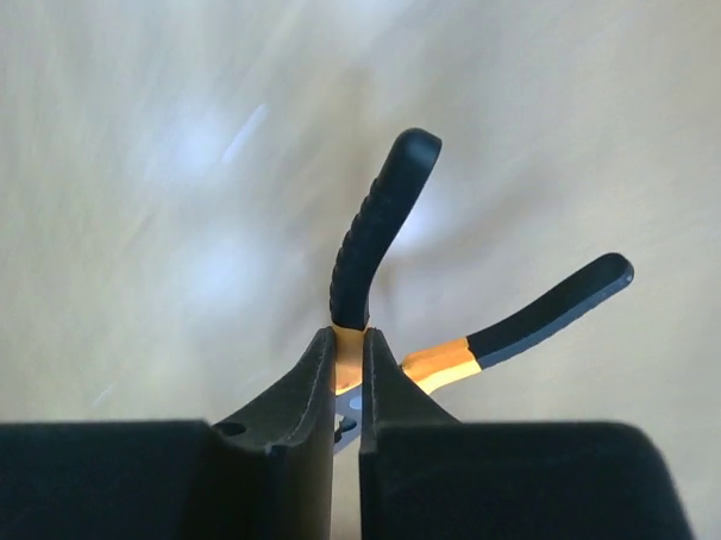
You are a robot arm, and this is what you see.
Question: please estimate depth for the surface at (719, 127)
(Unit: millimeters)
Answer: 192

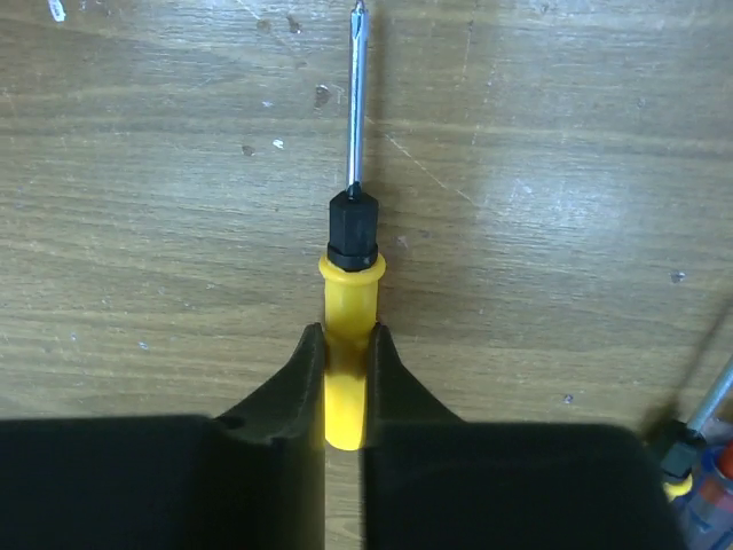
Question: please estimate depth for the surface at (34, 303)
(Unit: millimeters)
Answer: 172

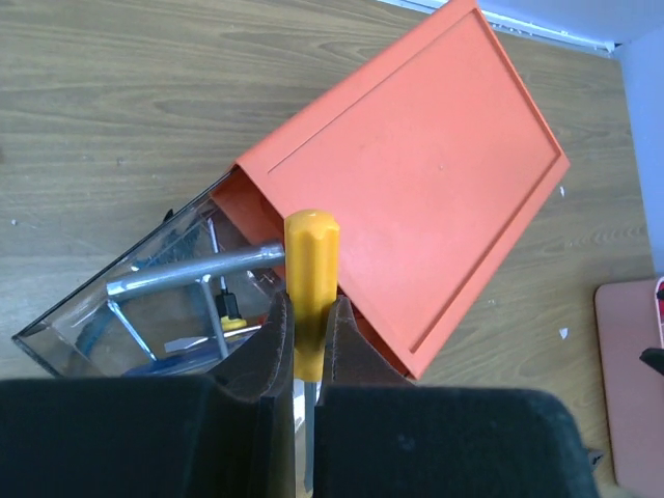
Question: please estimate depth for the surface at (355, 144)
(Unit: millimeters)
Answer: 238

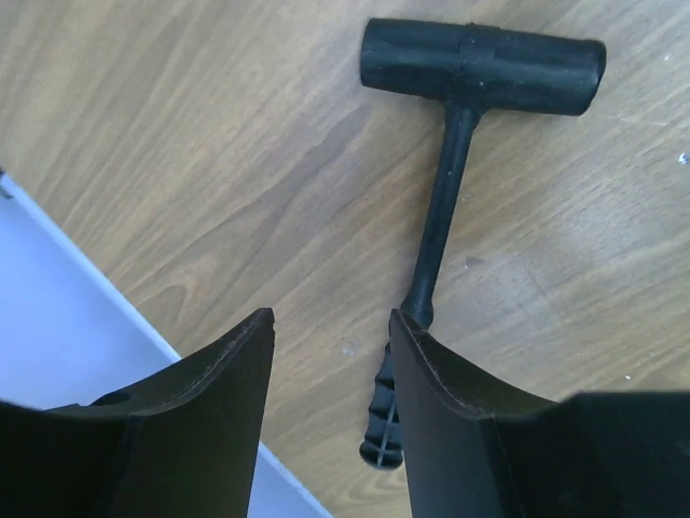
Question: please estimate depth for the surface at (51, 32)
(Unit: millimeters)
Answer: 184

